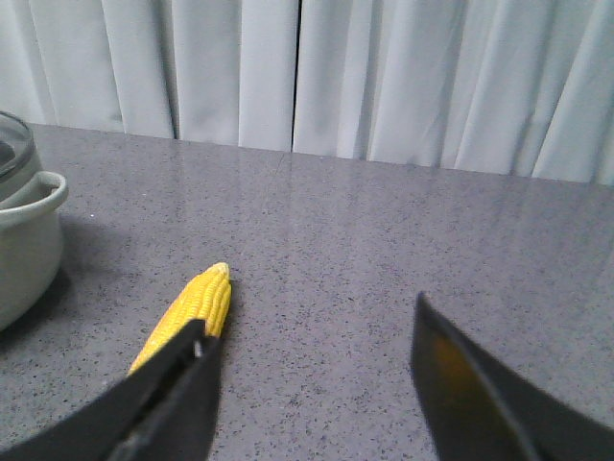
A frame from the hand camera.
Q: How much more must the gripper move forward for its fingers to be level with the pot at x=33, y=192? Report lengths in m. Roughly is fine.
A: 0.26
Q: Would you say the pot at x=33, y=192 is left or right of the gripper?
A: left
Q: Which way to the yellow corn at x=203, y=300 from the tool tip, left or right?
A: left
